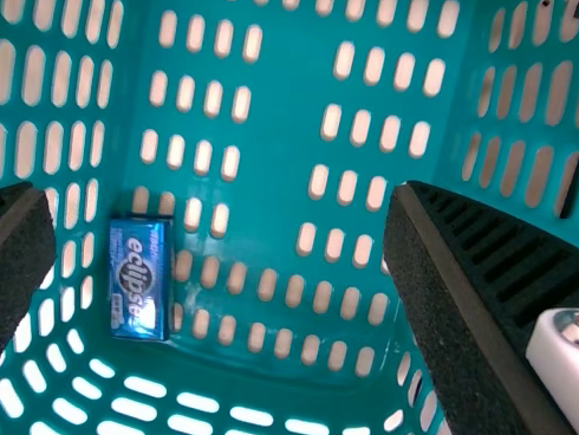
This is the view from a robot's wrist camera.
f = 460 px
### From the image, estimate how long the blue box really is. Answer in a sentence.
That's around 3.1 inches.

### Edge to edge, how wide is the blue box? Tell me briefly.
Roughly 1.5 inches.

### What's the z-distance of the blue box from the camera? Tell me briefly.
Close to 11.2 inches.

